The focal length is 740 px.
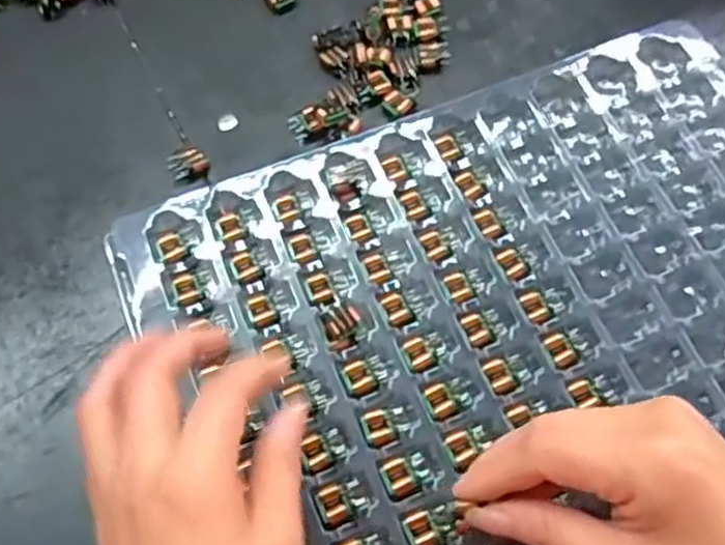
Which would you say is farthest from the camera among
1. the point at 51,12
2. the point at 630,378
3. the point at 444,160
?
the point at 51,12

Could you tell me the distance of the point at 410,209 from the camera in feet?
1.249

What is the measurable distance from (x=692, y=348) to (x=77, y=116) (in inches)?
13.46

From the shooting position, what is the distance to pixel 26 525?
1.070 feet

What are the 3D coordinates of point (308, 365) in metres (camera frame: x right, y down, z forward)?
(-0.025, 0.043, 0.344)

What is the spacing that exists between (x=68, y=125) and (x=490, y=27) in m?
0.251

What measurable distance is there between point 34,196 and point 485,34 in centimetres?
27.1

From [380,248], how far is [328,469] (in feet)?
0.362

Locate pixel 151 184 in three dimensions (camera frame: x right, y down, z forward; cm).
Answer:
(-11.4, -4.7, 39.4)

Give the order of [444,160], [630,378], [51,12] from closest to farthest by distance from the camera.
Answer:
[630,378] < [444,160] < [51,12]

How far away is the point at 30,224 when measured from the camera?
38.3cm

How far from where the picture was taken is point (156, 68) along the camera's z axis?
426 millimetres

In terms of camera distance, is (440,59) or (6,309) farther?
(440,59)

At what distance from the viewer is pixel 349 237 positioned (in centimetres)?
37.1

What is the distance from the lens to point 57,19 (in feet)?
1.429

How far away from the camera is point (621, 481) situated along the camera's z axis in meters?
0.243

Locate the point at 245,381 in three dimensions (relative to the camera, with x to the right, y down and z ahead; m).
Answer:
(-0.042, 0.040, 0.268)

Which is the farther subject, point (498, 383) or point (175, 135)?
point (175, 135)

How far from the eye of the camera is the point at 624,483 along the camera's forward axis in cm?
24.2

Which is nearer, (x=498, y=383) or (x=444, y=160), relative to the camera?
(x=498, y=383)

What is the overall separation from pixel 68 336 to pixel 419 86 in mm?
230

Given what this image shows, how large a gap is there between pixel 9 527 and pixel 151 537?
13.4 centimetres

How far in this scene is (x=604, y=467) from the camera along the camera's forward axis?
0.246 meters
